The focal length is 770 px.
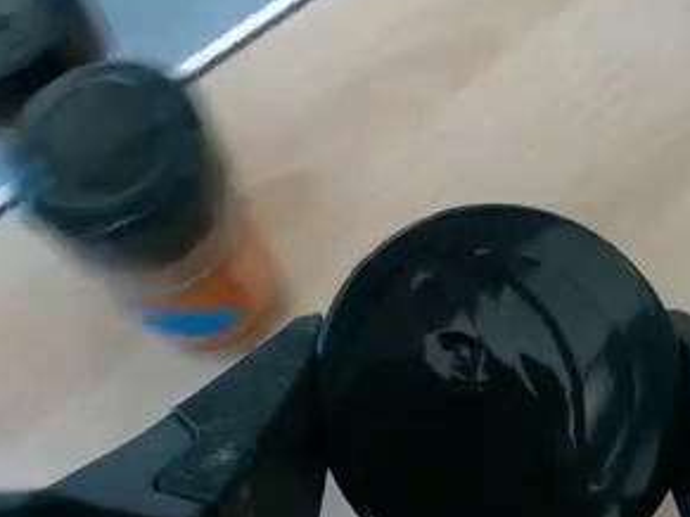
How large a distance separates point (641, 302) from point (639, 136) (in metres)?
0.200

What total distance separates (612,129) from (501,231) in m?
0.200

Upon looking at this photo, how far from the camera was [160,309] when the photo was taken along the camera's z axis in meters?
0.204

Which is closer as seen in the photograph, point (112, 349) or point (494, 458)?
point (494, 458)

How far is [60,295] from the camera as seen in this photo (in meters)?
0.269

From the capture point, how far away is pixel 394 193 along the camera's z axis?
0.271 m

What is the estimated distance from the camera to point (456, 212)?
9.6 centimetres

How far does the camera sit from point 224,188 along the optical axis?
0.593 feet

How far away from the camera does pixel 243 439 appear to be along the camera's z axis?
0.234 feet

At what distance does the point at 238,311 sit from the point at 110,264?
0.061 m

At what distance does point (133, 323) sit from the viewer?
0.263 meters

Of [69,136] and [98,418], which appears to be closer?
[69,136]

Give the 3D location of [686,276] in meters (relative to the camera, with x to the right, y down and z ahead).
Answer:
(0.115, 0.006, 0.249)

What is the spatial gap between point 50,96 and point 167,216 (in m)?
0.039

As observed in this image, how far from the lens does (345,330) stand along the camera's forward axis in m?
0.092

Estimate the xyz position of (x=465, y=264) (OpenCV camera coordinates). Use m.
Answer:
(0.015, 0.001, 0.092)

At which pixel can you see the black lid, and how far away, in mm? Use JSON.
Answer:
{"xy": [496, 385], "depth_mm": 86}

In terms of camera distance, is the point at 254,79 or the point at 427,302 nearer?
the point at 427,302
